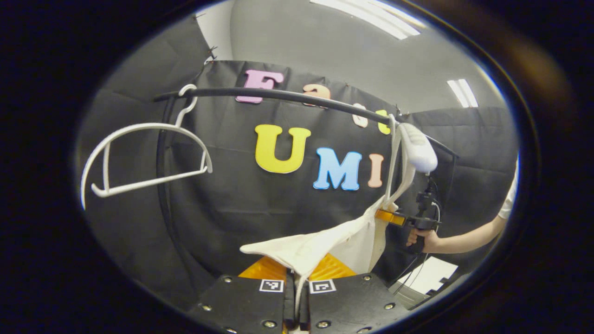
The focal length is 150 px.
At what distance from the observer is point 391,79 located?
1.812m

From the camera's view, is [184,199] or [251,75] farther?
[251,75]

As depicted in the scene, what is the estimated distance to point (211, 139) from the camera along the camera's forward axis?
29.71 inches

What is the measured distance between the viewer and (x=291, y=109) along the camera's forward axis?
3.078 feet

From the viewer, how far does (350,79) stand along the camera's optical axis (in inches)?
74.54

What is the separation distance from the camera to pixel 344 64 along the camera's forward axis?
69.73 inches

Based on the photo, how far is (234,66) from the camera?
792 mm

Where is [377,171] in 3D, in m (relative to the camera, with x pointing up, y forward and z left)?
(-0.024, 1.145, -0.694)

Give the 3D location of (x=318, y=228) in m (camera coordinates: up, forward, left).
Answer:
(-0.492, 0.992, -0.157)

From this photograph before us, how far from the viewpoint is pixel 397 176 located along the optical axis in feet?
3.993

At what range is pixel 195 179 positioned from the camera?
69.8 cm

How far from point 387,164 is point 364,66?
2.055 m

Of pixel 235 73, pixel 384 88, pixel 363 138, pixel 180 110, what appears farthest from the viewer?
pixel 384 88

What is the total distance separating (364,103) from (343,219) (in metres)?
1.167

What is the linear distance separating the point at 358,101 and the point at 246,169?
3.698 ft

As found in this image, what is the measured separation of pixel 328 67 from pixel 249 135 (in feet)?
6.689

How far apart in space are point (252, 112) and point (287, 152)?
37.8 centimetres

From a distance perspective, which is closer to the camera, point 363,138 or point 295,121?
point 295,121

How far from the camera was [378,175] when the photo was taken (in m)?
1.154

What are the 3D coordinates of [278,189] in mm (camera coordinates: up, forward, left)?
(-143, 896, 113)

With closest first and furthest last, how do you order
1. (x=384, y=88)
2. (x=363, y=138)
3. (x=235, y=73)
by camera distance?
1. (x=235, y=73)
2. (x=363, y=138)
3. (x=384, y=88)

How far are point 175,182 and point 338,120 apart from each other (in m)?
1.201

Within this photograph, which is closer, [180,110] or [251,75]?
[180,110]
